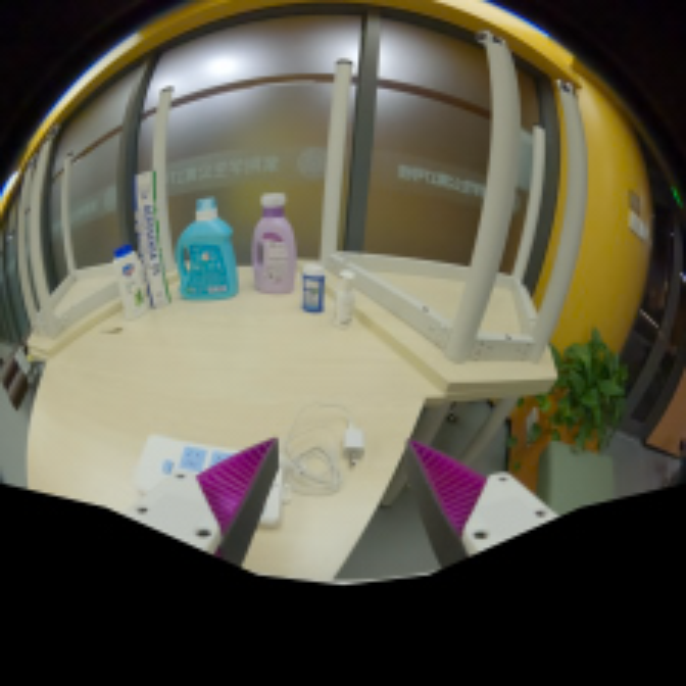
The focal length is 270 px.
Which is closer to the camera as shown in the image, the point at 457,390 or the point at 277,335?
the point at 457,390

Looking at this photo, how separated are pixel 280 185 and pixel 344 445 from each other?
35.55 inches

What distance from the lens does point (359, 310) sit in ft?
2.052

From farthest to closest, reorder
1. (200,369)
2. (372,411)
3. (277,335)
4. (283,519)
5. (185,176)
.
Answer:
(185,176) → (277,335) → (200,369) → (372,411) → (283,519)

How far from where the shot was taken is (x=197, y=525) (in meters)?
0.061

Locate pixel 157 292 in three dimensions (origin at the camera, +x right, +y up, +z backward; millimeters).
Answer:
(-517, 138, -604)

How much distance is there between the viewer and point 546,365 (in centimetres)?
49.9

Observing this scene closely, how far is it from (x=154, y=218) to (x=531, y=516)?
80.3cm

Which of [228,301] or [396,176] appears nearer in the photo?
[228,301]

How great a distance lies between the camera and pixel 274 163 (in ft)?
2.584

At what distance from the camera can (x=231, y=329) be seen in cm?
57.1

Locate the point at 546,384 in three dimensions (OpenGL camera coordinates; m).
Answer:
(0.462, -0.096, -0.471)

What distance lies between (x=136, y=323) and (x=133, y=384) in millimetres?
261

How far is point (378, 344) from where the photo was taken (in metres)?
0.563

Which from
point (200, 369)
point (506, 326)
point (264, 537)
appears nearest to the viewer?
point (264, 537)

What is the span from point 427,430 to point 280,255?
1.880 feet

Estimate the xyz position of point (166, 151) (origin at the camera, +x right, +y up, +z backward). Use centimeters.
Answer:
(-71.5, 77.2, -66.9)

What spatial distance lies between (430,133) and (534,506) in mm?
1093

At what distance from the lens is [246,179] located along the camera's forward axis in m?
0.812

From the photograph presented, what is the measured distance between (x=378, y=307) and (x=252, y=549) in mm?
563

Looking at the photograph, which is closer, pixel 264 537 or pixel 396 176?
pixel 264 537

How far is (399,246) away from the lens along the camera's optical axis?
3.283ft

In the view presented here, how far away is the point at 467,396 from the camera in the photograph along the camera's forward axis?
0.468 metres
